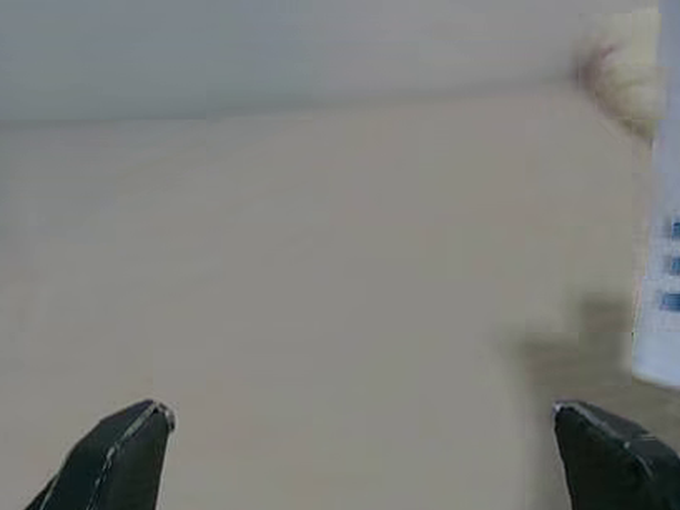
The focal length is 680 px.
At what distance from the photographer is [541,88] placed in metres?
0.910

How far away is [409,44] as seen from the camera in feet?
3.011

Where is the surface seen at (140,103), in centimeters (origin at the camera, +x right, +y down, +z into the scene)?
(-27.6, -20.8, 94.8)

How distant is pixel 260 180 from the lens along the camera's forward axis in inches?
30.62

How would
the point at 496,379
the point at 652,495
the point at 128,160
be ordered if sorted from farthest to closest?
1. the point at 128,160
2. the point at 496,379
3. the point at 652,495

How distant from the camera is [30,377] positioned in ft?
1.553

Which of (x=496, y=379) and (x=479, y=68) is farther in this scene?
(x=479, y=68)

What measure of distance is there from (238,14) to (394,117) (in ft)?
0.801

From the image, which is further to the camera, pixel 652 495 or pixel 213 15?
pixel 213 15

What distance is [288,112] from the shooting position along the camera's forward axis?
915 mm

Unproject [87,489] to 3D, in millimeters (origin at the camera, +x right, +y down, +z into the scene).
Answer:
(-30, 28, 77)

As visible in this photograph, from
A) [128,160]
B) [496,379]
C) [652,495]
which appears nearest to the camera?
[652,495]

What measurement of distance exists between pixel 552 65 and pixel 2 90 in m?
0.748

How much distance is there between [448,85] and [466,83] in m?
0.025

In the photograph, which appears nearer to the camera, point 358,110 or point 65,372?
point 65,372

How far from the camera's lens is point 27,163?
33.58 inches

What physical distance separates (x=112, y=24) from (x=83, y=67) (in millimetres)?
72

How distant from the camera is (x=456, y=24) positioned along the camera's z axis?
908 millimetres

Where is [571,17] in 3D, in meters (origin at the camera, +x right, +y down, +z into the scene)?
(0.297, -0.305, 0.907)

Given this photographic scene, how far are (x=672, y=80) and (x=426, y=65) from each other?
24.79 inches

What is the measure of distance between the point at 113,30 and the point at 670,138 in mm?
772

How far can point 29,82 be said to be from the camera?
932 mm

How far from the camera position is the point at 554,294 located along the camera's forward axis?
0.505 meters
